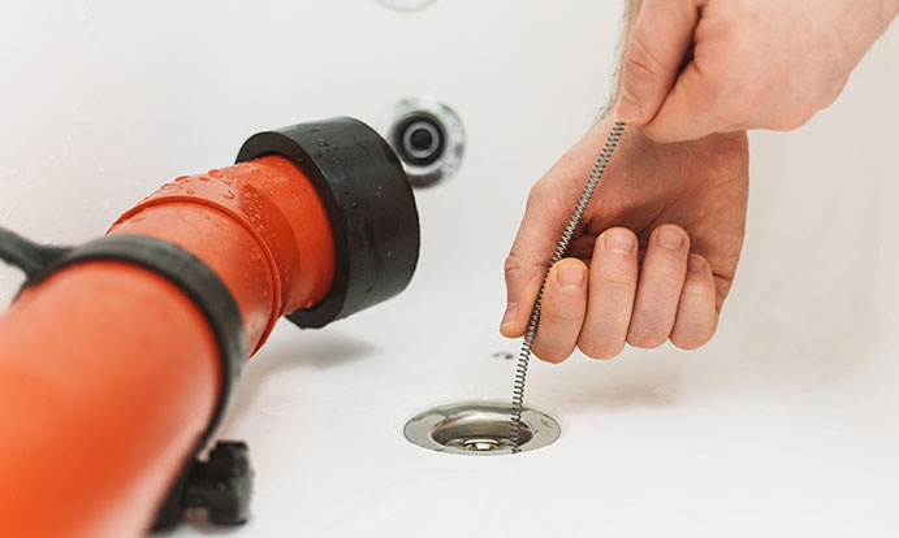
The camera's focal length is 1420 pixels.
[INFO] object length the chrome drain strainer: 7.0 cm
